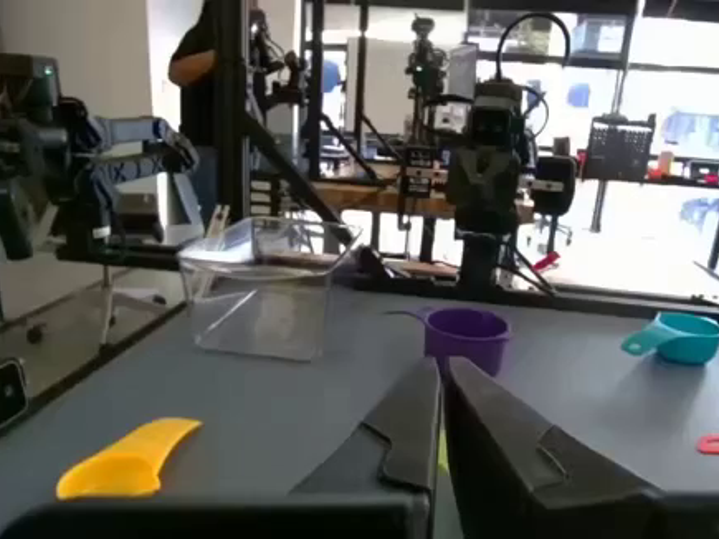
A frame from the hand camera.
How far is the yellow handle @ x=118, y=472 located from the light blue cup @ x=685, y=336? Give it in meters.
about 0.542 meters
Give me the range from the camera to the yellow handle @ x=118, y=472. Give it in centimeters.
about 32.8 centimeters
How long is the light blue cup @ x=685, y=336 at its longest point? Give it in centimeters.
about 8.9 centimeters
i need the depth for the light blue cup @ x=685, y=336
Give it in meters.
about 0.574 meters
